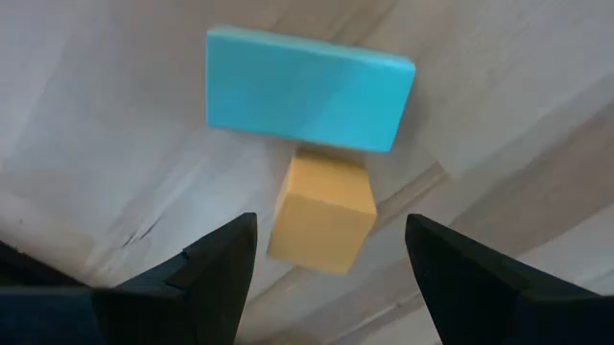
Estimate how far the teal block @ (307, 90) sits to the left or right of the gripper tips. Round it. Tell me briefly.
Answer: 1 centimetre to the left or so.
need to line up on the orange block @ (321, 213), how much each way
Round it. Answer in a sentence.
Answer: The move is 1 centimetre to the left and 1 centimetre up.
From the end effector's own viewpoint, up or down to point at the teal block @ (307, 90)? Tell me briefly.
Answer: Up from the camera's view.
